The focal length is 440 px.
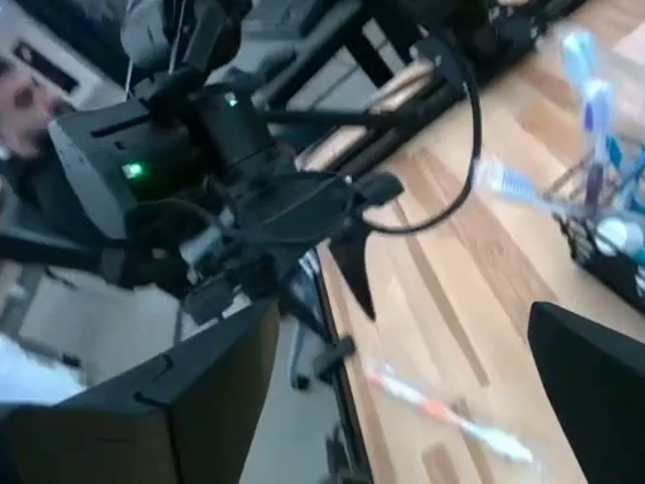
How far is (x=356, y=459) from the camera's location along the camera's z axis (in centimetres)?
42.6

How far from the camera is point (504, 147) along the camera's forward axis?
1.680 feet

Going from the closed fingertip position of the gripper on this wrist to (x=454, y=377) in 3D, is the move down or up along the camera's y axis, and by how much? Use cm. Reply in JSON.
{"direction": "down", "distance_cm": 11.0}

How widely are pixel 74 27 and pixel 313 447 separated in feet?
4.692

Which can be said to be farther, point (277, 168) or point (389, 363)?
point (389, 363)

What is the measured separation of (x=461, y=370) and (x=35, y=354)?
320.6 centimetres

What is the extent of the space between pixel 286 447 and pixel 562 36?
154.6 cm

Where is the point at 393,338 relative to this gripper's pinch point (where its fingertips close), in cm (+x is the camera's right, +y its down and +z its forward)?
(5.8, 8.7, 36.9)

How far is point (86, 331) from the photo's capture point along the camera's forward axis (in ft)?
11.284

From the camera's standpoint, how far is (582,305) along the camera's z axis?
0.358m

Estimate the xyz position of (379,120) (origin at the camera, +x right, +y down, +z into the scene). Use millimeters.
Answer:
(82, -172, 612)

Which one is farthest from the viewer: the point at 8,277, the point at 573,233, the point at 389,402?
the point at 8,277

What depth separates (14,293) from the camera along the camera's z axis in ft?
11.594

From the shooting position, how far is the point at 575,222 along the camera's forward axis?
0.303 meters

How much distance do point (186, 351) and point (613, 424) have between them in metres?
0.076

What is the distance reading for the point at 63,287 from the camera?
3.858 metres

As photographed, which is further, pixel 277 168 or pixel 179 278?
pixel 179 278

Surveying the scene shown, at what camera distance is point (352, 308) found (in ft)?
1.772

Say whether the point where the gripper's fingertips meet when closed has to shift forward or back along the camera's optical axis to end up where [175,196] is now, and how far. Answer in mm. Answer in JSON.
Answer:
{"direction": "forward", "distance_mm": 181}

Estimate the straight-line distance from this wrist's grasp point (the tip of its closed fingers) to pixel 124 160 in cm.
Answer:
21.3

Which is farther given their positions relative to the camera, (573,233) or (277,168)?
(573,233)

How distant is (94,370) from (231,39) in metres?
3.246

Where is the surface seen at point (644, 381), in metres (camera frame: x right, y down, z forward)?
(0.051, 0.022, 0.064)

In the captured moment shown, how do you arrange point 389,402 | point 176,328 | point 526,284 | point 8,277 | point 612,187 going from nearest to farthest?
point 612,187, point 526,284, point 389,402, point 176,328, point 8,277

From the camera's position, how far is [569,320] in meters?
0.087

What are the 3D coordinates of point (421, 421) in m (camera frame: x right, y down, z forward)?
(0.094, 0.170, 0.404)

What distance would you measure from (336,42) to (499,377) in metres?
0.795
